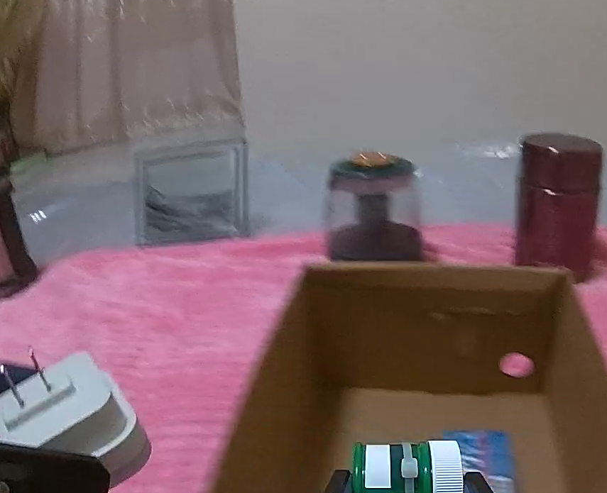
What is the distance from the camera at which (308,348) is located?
1.379ft

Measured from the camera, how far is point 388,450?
13.8 centimetres

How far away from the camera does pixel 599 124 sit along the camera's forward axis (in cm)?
124.4

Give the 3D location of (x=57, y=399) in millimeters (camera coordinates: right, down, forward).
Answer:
(-87, 47, 165)

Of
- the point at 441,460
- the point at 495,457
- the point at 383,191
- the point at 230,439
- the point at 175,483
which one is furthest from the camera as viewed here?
the point at 383,191

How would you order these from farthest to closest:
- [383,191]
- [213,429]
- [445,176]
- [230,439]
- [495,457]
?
[445,176], [383,191], [213,429], [495,457], [230,439]

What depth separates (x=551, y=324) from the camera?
0.392m

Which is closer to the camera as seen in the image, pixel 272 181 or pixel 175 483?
pixel 175 483

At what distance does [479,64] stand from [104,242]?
967 mm

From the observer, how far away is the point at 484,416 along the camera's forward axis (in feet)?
1.350

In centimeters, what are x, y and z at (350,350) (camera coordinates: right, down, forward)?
(3.9, 8.8, 44.5)

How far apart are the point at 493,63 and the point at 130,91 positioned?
1525 millimetres

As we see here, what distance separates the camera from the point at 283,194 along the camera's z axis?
3.547 ft

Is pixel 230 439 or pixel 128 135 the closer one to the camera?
pixel 230 439

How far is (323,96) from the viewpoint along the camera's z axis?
1.351m

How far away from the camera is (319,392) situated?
449mm

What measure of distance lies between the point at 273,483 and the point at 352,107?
1167mm

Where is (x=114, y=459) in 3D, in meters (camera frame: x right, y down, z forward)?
(-0.063, 0.064, 0.154)

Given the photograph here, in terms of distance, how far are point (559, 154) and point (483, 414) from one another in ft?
1.108

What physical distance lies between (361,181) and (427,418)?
0.299 m

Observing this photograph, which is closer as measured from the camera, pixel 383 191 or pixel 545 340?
pixel 545 340

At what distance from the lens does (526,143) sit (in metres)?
0.611

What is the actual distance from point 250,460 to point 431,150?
113.6cm
